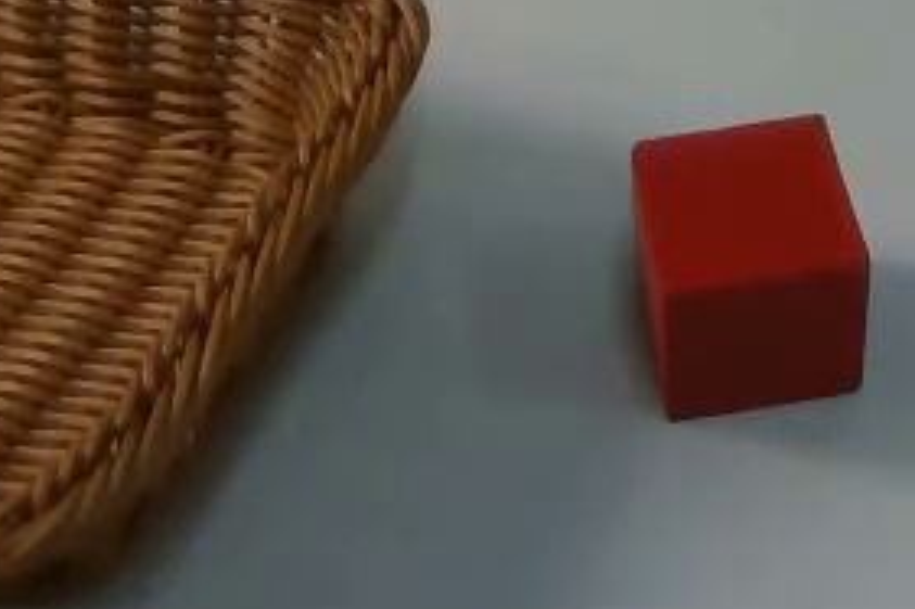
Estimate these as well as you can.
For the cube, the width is 0.051 metres.
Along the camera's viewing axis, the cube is 0.468 metres out.
